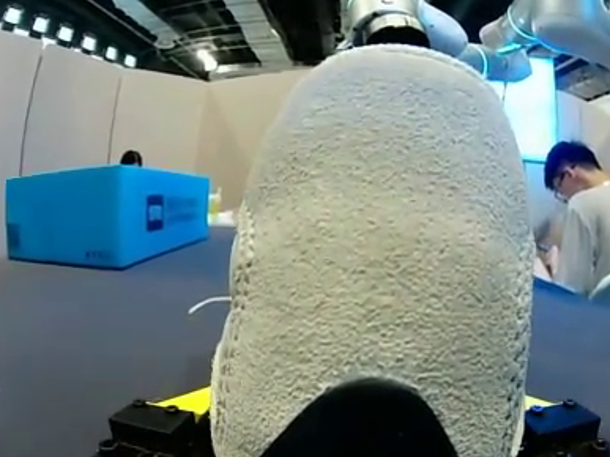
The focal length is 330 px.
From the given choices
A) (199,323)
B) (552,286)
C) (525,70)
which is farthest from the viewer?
(525,70)

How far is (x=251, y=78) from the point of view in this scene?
254.1cm

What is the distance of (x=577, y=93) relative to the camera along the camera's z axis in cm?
284.8

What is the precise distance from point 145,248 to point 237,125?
2312 mm

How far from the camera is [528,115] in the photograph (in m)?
1.493

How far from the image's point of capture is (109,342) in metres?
0.197

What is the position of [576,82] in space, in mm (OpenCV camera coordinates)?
(3102, -1882, 2718)

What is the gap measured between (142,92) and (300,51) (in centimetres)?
358.4

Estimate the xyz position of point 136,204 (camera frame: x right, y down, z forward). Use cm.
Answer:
(-24.7, -4.0, 44.2)

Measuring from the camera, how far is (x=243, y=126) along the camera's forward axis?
258.2 cm

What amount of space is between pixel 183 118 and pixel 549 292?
2755 millimetres

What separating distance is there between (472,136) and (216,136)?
2802 mm

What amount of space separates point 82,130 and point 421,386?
8.427ft

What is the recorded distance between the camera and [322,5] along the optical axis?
4.075 meters

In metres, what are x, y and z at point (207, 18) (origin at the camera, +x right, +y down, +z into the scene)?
(-1.592, -3.186, 4.187)

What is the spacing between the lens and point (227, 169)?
2.642 m

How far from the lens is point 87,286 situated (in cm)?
32.3

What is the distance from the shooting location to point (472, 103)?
0.059 m

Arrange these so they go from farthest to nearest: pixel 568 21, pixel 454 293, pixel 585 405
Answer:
pixel 568 21, pixel 585 405, pixel 454 293

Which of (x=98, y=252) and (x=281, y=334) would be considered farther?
(x=98, y=252)

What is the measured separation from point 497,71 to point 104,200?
0.828 meters

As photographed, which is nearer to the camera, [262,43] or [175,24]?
[175,24]
